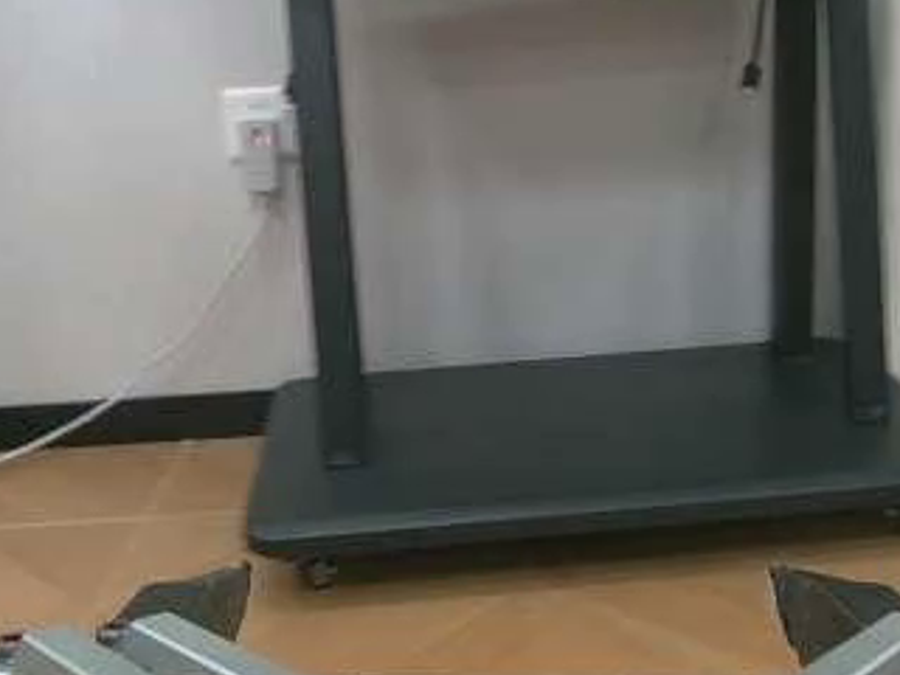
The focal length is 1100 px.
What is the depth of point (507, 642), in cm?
91.2
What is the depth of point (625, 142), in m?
1.335
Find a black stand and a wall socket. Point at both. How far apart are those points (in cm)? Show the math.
Black stand: pixel (800, 426), depth ~ 110.0 cm
Wall socket: pixel (257, 113), depth ~ 129.8 cm
Difference in the image plane ~ 67.8 cm
Depth difference = 129.8 - 110.0 = 19.8 cm
Straight-line distance = sqrt(difference in the image plane**2 + depth difference**2) = sqrt(67.8**2 + 19.8**2) = 70.6 cm
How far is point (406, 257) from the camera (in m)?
1.364
